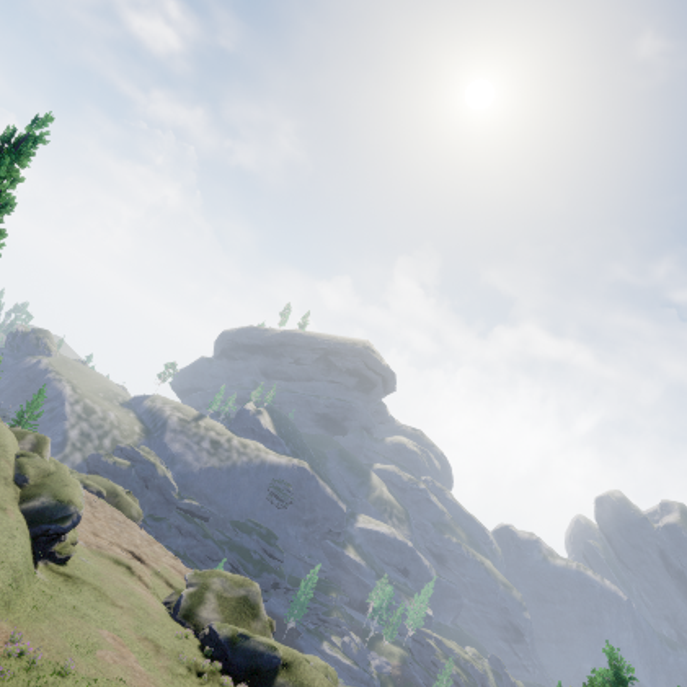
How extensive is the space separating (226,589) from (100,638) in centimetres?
1587

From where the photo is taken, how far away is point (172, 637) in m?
37.7

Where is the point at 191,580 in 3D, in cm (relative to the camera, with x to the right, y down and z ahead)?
(-1331, 1999, 4609)

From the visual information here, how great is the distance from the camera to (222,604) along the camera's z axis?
4427cm

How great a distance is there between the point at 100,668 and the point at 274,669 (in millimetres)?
12340

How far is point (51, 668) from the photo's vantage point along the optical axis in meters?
24.6

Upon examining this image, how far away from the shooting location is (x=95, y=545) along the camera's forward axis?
53550 mm

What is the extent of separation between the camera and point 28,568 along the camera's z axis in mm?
32501

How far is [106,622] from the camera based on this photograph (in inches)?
1340

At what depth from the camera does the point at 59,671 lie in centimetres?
2377

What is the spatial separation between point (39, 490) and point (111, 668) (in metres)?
19.3

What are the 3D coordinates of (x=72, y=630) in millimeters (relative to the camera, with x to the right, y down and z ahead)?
(-15347, 15868, 29914)

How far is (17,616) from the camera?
2759 centimetres

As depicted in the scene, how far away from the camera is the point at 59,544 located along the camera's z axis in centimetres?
4242

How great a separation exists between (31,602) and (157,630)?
32.8 ft

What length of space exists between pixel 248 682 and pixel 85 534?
29.5 metres

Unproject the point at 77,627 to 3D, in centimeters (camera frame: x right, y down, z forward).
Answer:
(-1547, 1610, 3071)
